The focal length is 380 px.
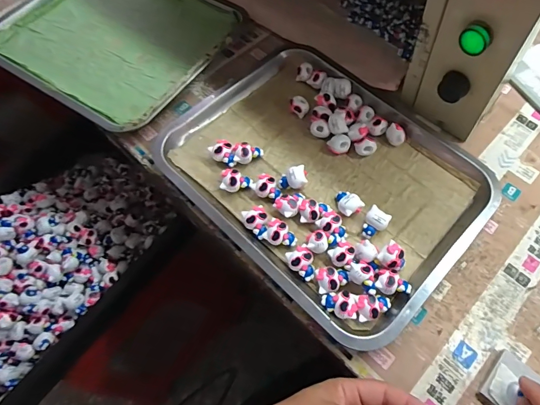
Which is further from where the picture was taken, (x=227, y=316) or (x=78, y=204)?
(x=227, y=316)

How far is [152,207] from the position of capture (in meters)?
0.67

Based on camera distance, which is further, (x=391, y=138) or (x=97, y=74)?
(x=97, y=74)

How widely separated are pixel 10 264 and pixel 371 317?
541 mm

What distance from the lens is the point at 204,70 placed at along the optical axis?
53.1 cm

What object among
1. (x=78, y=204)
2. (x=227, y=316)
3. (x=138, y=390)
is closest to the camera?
(x=78, y=204)

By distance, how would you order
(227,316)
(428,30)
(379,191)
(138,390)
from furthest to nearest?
(227,316), (138,390), (379,191), (428,30)

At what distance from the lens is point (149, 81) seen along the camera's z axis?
1.778 ft

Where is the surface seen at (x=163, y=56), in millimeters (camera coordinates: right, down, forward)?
(-147, -210, 571)

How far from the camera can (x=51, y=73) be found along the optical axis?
0.55 m

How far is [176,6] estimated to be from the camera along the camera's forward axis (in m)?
0.60

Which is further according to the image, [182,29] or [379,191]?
[182,29]

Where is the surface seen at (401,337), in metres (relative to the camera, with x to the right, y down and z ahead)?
(0.131, 0.133, 0.360)

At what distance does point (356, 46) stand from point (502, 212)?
0.965 ft

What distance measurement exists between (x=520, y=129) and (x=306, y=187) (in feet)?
0.95

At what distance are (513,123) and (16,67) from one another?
2.176 ft

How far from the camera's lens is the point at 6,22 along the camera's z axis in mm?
626

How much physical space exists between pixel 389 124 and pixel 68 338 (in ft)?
1.71

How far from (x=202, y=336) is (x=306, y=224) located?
0.64 meters

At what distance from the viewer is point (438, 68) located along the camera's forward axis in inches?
15.57

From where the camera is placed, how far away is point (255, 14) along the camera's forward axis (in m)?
0.57

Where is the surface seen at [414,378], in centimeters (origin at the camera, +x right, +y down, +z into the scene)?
(13.8, 16.5, 34.2)

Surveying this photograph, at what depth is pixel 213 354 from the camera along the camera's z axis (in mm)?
981
